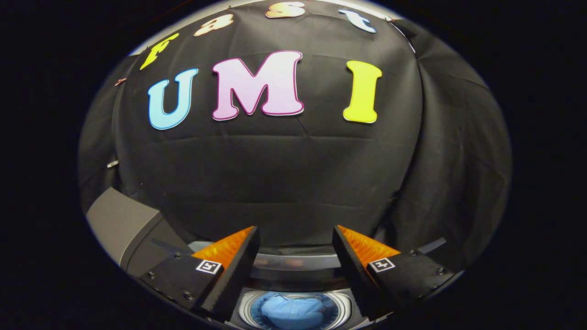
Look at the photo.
Find the distance between the spot at pixel (216, 78) and the camera.
43.8 centimeters.
Can you tell how far the spot at pixel (330, 195) is from the camera?
71.1 centimeters.
What's the distance to the spot at pixel (291, 126) from the camera position?
57.2 centimeters.
I'd like the distance from the camera to the spot at pixel (307, 206).
71.0 centimeters.
Looking at this photo, what's the depth of the spot at pixel (185, 181)?
58.3 centimeters.
